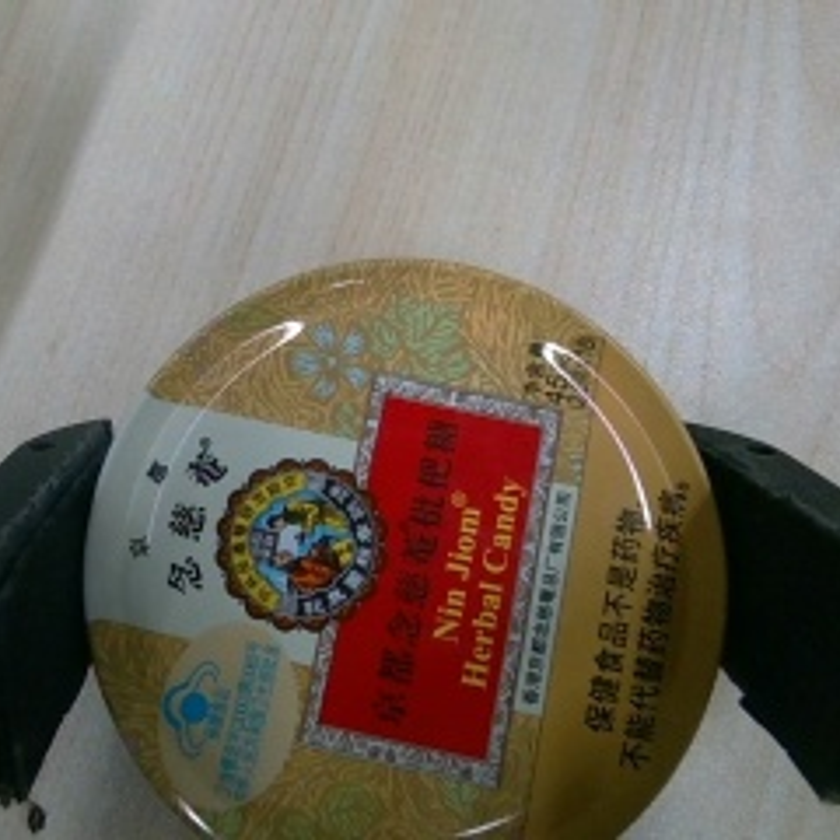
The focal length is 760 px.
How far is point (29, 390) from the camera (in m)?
0.111
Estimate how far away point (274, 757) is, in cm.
7.4
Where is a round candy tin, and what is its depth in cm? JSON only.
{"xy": [407, 551], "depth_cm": 7.2}
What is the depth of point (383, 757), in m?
0.070
